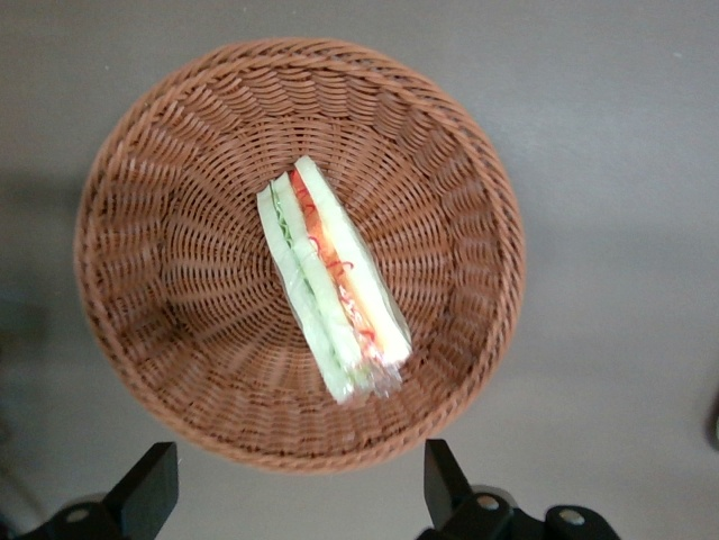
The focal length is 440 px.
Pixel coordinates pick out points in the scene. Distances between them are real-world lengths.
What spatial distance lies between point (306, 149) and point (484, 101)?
0.437 feet

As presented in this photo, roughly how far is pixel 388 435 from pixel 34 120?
33.9 centimetres

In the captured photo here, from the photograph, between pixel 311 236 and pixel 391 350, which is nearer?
pixel 391 350

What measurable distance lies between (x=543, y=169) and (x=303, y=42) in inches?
7.66

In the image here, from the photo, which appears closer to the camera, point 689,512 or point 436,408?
point 436,408

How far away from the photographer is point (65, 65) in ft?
0.98

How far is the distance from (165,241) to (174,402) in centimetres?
11.7

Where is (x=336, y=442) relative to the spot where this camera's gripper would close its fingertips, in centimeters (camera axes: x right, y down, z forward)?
(-0.8, 7.4, 16.6)

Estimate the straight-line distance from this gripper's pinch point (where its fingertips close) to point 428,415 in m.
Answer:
0.17

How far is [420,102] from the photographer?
0.25 m

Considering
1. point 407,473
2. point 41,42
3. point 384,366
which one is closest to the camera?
point 384,366

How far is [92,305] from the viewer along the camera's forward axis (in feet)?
0.95

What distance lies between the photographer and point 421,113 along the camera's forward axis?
0.26 meters

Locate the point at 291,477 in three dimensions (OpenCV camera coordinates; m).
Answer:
(-0.064, 0.181, 0.390)

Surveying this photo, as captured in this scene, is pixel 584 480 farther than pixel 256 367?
Yes

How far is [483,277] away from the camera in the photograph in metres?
0.30

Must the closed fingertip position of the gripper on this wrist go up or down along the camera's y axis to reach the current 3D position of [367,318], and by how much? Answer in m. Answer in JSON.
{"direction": "up", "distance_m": 0.029}

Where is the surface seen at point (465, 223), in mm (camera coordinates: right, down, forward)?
(72, -37, 306)

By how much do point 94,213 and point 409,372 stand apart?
0.24m

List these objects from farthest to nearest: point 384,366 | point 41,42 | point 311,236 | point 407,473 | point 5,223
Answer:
point 407,473
point 5,223
point 41,42
point 311,236
point 384,366

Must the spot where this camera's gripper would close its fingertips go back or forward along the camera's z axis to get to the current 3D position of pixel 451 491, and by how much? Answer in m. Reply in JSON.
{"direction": "back", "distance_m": 0.052}

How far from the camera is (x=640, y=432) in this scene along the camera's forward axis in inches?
15.40

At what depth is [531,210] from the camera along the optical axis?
0.34 metres

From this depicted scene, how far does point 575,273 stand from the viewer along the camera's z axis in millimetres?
350

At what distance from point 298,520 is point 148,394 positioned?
0.20m

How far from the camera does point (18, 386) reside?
35.9 centimetres

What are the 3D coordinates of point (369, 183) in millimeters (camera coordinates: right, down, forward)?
(5, -65, 308)
